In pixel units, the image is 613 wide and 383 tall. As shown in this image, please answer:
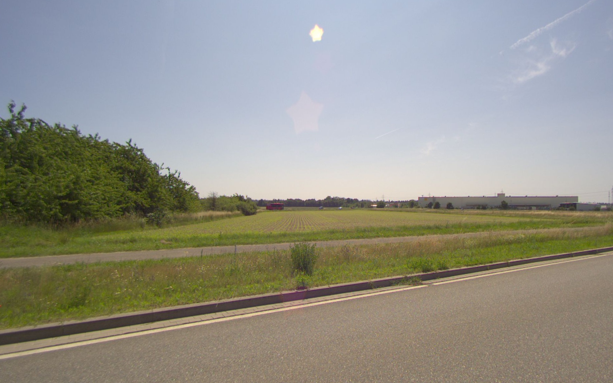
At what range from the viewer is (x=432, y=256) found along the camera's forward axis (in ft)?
31.0

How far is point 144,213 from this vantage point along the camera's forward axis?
96.5 feet

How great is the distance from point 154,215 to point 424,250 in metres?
25.3

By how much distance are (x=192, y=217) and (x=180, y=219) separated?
12.9ft

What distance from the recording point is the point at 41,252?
446 inches

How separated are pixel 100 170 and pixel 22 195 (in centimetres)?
657

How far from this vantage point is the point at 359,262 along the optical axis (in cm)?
864

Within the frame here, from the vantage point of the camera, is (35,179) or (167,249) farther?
(35,179)

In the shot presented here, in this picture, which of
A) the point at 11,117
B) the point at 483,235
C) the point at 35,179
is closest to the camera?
the point at 483,235

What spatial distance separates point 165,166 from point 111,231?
20210 millimetres

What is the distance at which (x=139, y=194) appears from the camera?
28042mm

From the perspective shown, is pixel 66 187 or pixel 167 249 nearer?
pixel 167 249

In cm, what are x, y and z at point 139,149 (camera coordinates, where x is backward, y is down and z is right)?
(-3271, -393, -1629)

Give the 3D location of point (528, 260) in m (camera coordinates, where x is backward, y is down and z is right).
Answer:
(-9.82, 1.99, 6.70)

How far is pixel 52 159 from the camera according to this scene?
20.1 meters

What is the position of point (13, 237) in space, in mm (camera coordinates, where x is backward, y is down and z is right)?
(-12766, 1704, -11103)

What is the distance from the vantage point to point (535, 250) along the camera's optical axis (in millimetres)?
10791

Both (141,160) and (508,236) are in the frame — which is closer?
(508,236)

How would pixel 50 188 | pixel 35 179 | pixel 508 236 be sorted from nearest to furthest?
pixel 508 236, pixel 35 179, pixel 50 188

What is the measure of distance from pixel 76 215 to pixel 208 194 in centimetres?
4656

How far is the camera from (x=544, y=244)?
12.4 m

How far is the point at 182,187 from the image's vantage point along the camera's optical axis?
41.1 metres

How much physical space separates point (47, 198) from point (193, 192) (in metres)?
24.7
